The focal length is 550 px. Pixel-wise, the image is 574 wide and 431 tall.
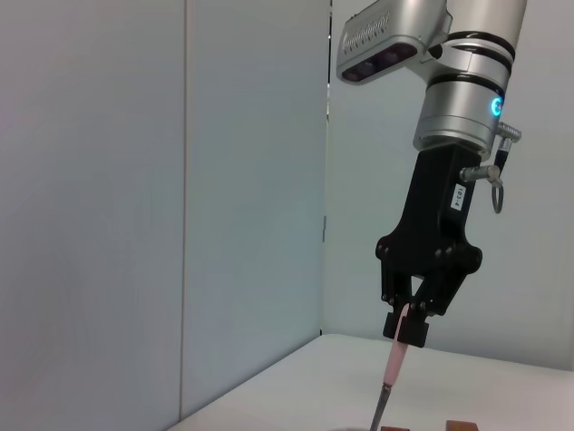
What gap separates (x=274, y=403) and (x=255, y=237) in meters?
0.215

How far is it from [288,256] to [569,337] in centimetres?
43.6

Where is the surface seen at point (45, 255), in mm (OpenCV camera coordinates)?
(-192, 32, 441)

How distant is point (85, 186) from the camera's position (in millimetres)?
475

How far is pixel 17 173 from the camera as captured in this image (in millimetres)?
415

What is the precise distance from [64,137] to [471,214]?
2.110 ft

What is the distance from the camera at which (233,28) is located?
2.216 ft

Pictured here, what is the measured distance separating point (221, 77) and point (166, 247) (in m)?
0.218

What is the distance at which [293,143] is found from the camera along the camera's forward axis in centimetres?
84.2

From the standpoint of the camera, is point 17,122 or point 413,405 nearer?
point 17,122

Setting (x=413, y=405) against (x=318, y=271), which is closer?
(x=413, y=405)

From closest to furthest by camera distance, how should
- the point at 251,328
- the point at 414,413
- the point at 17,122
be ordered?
1. the point at 17,122
2. the point at 414,413
3. the point at 251,328

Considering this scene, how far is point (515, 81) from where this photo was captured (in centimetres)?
85.1

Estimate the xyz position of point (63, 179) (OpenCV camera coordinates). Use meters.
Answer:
(-0.183, -0.030, 0.454)

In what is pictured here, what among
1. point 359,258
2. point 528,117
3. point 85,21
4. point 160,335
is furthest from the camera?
point 359,258

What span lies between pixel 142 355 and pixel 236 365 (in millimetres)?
191

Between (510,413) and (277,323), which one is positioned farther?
(277,323)

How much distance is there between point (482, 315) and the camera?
34.78 inches

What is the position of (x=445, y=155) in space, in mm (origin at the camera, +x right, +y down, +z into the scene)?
(122, -46, 428)

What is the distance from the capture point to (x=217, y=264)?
66.6 cm

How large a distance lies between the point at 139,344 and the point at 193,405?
0.132 m

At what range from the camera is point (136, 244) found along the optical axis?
0.535m

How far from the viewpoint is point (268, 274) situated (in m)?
0.791
